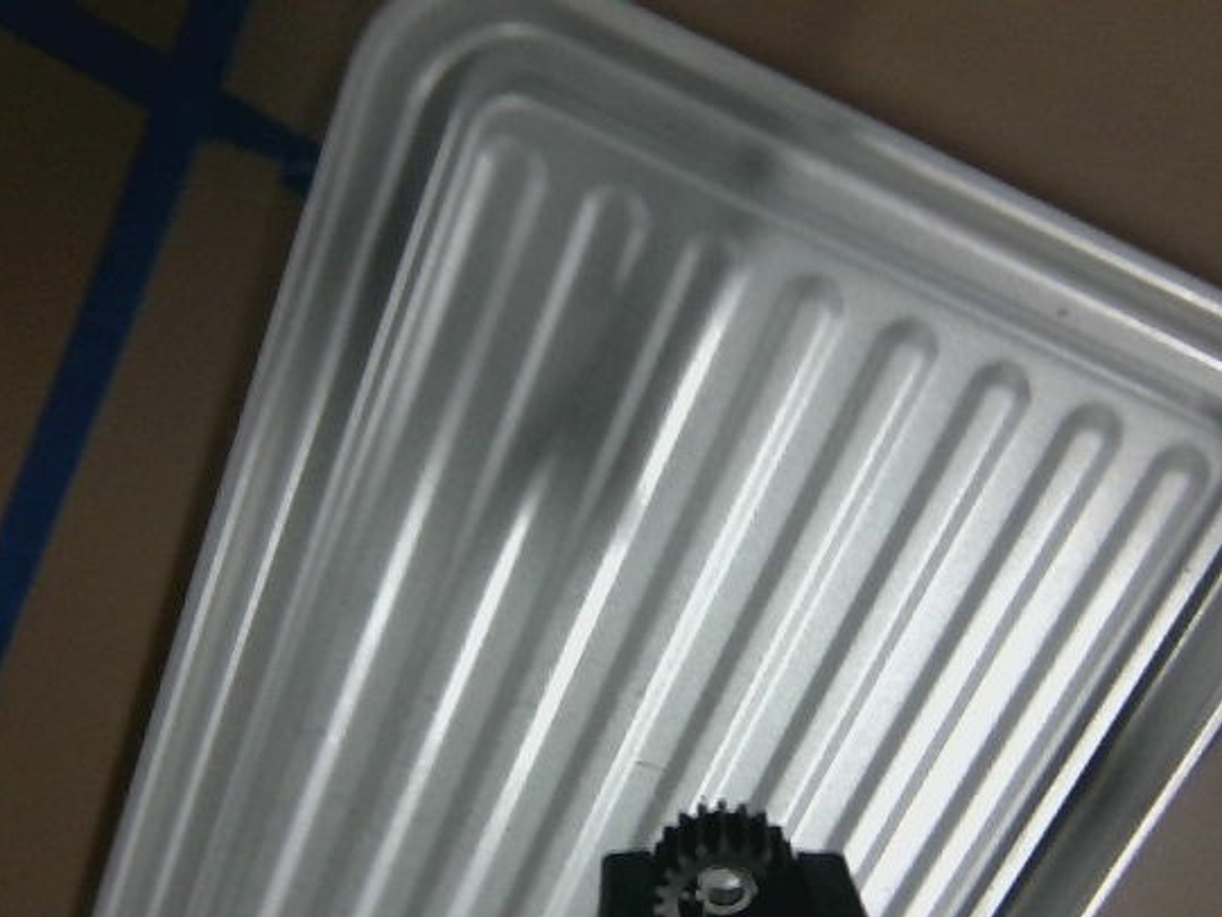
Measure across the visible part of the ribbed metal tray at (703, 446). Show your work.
Physical span ≈ 20.6 cm
Edges: (220, 498), (1173, 787)
Span in pixels = √((1173 - 220)² + (787 - 498)²) = 996 px
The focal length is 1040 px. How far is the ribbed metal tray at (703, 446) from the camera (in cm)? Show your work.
Depth = focal length · physical span / span in pixels = 1040 · 20.6 / 996 = 21.5 cm
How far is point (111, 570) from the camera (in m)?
0.216
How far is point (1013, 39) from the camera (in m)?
0.185
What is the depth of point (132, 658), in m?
0.222
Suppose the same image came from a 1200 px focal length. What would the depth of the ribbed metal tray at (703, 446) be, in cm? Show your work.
Depth = focal length · physical span / span in pixels = 1200 · 20.6 / 996 = 24.8 cm
